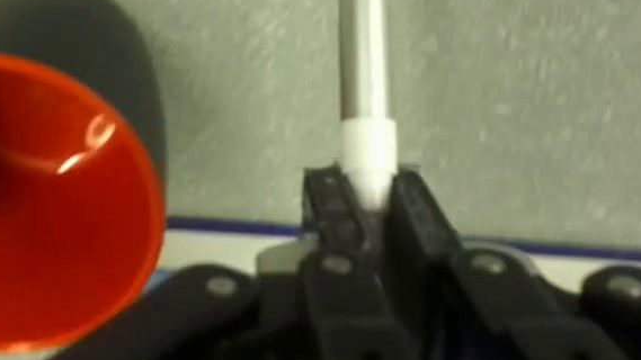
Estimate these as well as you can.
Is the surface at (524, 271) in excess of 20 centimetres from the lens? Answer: no
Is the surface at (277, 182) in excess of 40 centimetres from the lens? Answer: no
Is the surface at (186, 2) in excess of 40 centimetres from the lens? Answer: no
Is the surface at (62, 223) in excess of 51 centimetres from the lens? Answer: no
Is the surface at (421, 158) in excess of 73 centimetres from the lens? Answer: no
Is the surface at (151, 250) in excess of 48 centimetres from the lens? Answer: no
